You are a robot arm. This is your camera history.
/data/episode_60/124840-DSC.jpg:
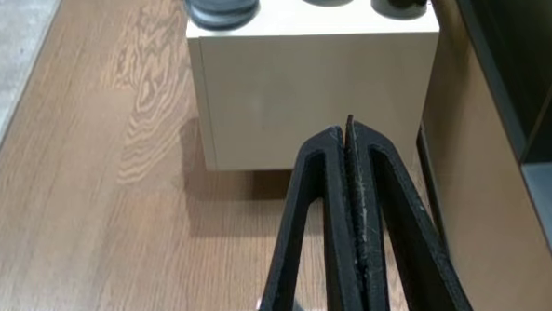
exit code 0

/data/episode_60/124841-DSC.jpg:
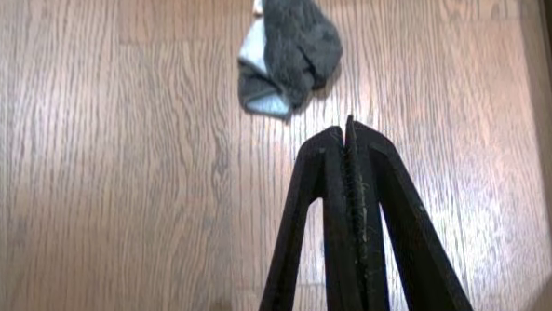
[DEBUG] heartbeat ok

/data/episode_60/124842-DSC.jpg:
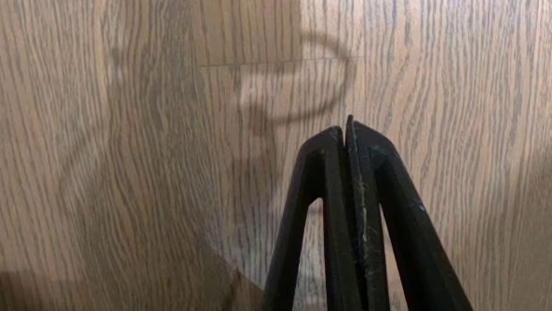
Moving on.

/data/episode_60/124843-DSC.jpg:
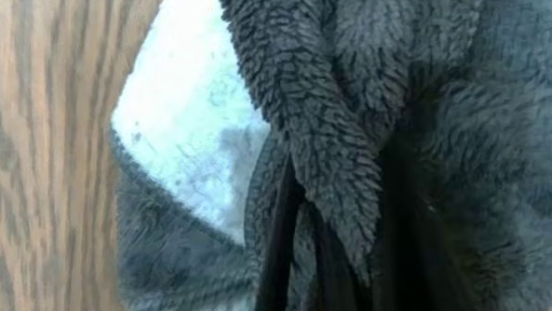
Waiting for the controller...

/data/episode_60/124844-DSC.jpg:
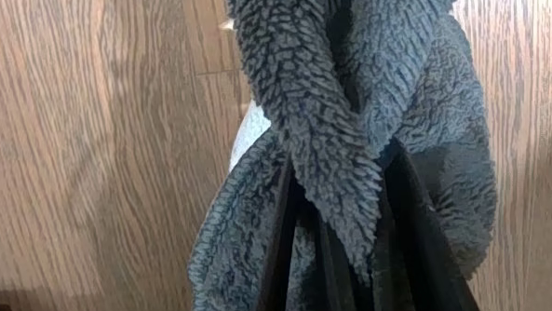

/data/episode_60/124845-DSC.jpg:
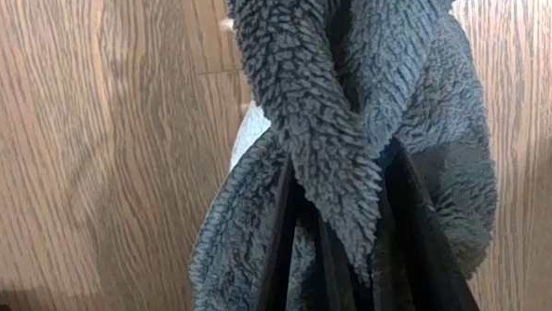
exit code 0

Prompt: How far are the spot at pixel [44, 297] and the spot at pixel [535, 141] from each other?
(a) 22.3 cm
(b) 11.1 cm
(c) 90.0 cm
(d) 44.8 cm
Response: d

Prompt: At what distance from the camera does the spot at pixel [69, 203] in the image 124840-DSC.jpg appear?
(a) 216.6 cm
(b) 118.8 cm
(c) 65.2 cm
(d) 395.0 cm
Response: b

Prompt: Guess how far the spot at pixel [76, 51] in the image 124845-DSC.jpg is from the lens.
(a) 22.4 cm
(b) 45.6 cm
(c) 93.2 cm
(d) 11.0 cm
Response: b

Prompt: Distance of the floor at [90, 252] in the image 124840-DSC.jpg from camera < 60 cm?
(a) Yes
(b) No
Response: b

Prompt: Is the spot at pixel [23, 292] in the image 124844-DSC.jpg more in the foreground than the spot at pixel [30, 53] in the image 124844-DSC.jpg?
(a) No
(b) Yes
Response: a

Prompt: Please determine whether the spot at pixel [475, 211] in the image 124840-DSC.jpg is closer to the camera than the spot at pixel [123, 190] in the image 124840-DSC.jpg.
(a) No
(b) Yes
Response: b

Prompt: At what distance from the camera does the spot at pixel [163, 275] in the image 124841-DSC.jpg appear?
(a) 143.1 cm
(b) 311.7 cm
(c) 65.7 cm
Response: c

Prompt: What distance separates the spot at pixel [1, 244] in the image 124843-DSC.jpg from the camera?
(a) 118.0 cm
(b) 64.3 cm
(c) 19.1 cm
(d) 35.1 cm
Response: c

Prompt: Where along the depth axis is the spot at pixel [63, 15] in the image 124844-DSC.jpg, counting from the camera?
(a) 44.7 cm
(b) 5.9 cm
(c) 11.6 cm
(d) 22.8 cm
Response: a

